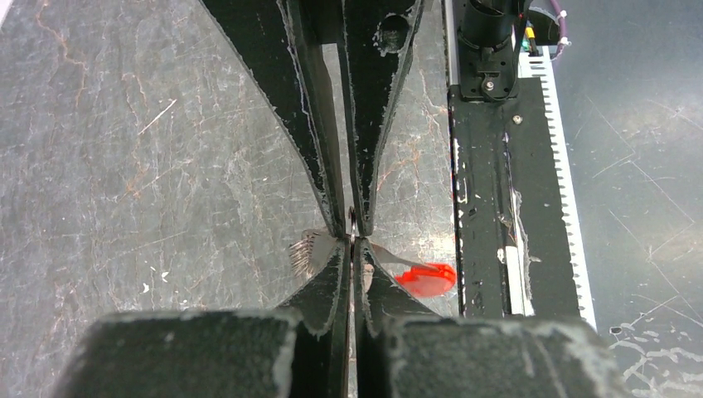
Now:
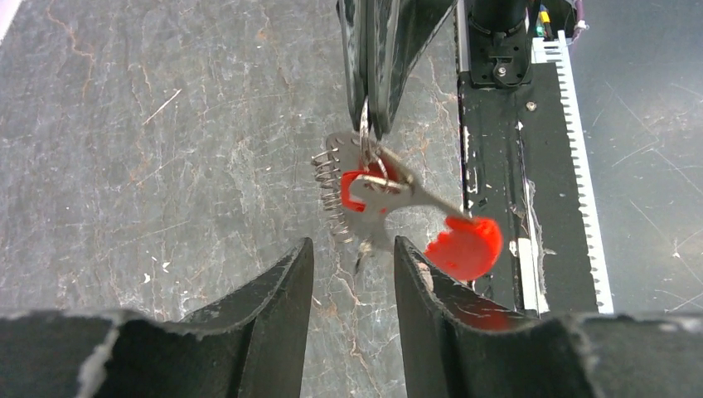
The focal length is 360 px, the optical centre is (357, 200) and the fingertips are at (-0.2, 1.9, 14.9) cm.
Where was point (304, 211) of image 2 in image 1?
[301, 220]
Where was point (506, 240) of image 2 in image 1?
[495, 248]
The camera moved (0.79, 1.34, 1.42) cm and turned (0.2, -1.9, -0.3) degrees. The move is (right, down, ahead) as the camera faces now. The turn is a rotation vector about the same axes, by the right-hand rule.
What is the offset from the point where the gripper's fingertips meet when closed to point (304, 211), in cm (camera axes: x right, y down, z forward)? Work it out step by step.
Match in image 1: (301, 220)
Lens distortion: small, but there's too little parallax to triangulate reliably
Estimated depth ~ 40.4 cm
Right of the camera = (x - centre x) * depth / focal length = (304 - 357) * 40.4 / 360 = -5.9 cm
Down from the camera = (y - centre y) * depth / focal length = (211 - 200) * 40.4 / 360 = 1.2 cm
Offset = (right, down, depth) - fingertips = (-5.9, 1.2, 40.4) - (-0.2, 1.9, 14.9) = (-5.7, -0.7, 25.5) cm
Between the fingers? no
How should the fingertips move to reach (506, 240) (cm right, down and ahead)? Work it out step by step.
Match in image 1: (495, 248)
Lens distortion: small
With the camera's turn undone = (495, 248) rotated by (-0.2, 1.9, 0.3) degrees = (509, 251)
Shift in y = 251 - 240 = 11 px
Pixels from centre = 251 - 200 = 51 px
Depth = (focal length * move down - pixels from centre * move ahead) / shift = (360 * 1.34 - 51 * 1.42) / 11 = (482.4 - 72.42) / 11 = 409.98 / 11 = 37.3 cm
Right of the camera ~ 15.6 cm
Down from the camera ~ 4.2 cm
Offset = (right, down, depth) - fingertips = (15.6, 4.2, 37.3) - (-0.2, 1.9, 14.9) = (15.8, 2.3, 22.4) cm
Between the fingers? no
